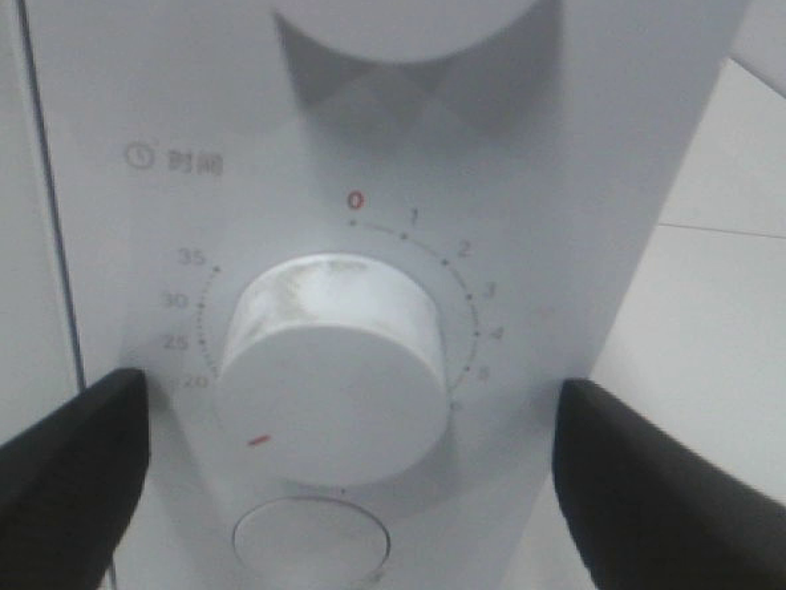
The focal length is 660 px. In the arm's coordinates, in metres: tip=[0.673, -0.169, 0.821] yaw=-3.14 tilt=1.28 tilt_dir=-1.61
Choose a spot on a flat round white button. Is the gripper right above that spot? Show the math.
Flat round white button: pixel (310, 537)
Spot straight below the gripper: (363, 419)
Offset right in the image: about -0.006 m
Offset up in the image: about 0.001 m
Image right, in the arm's axes = (cos(yaw), sin(yaw)) = (cos(-3.14), sin(-3.14)) = (-1.000, -0.002)
Image up, in the arm's axes = (-sin(yaw), cos(yaw)) = (0.002, -1.000)
Move = offset right * image right + offset up * image up = -0.006 * (-1.000, -0.002) + 0.001 * (0.002, -1.000) = (0.006, -0.001) m
Goal = tip + move = (0.673, -0.169) + (0.006, -0.001) = (0.679, -0.170) m
Distance to move = sqrt(0.006^2 + (-0.001)^2) = 0.006 m
Lined up (within 0.02 m)? 0.006 < 0.02, so yes
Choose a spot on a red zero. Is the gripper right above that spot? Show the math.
Red zero: pixel (355, 199)
Spot straight below the gripper: (363, 419)
Offset right in the image: about -0.007 m
Offset up in the image: about 0.007 m
Image right, in the arm's axes = (cos(yaw), sin(yaw)) = (cos(-3.14), sin(-3.14)) = (-1.000, -0.002)
Image up, in the arm's axes = (-sin(yaw), cos(yaw)) = (0.002, -1.000)
Move = offset right * image right + offset up * image up = -0.007 * (-1.000, -0.002) + 0.007 * (0.002, -1.000) = (0.007, -0.007) m
Goal = tip + move = (0.673, -0.169) + (0.007, -0.007) = (0.680, -0.176) m
Distance to move = sqrt(0.007^2 + (-0.007)^2) = 0.010 m
Lined up (within 0.02 m)? 0.010 < 0.02, so yes
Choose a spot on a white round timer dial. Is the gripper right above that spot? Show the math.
White round timer dial: pixel (332, 379)
Spot straight below the gripper: (363, 419)
Offset right in the image: about -0.008 m
Offset up in the image: about -0.010 m, after correcting for the viewing angle (in raw pixels, the point is above the landing spot)
Image right, in the arm's axes = (cos(yaw), sin(yaw)) = (cos(-3.14), sin(-3.14)) = (-1.000, -0.002)
Image up, in the arm's axes = (-sin(yaw), cos(yaw)) = (0.002, -1.000)
Move = offset right * image right + offset up * image up = -0.008 * (-1.000, -0.002) + (-0.010) * (0.002, -1.000) = (0.008, 0.010) m
Goal = tip + move = (0.673, -0.169) + (0.008, 0.010) = (0.681, -0.159) m
Distance to move = sqrt(0.008^2 + 0.010^2) = 0.013 m
Lined up (within 0.02 m)? 0.013 < 0.02, so yes
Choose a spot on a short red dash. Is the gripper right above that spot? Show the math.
Short red dash: pixel (255, 440)
Spot straight below the gripper: (363, 419)
Offset right in the image: about -0.018 m
Offset up in the image: about -0.011 m
Image right, in the arm's axes = (cos(yaw), sin(yaw)) = (cos(-3.14), sin(-3.14)) = (-1.000, -0.002)
Image up, in the arm's axes = (-sin(yaw), cos(yaw)) = (0.002, -1.000)
Move = offset right * image right + offset up * image up = -0.018 * (-1.000, -0.002) + (-0.011) * (0.002, -1.000) = (0.018, 0.011) m
Goal = tip + move = (0.673, -0.169) + (0.018, 0.011) = (0.691, -0.158) m
Distance to move = sqrt(0.018^2 + 0.011^2) = 0.021 m
Lined up (within 0.02 m)? 0.021 >= 0.02, so no
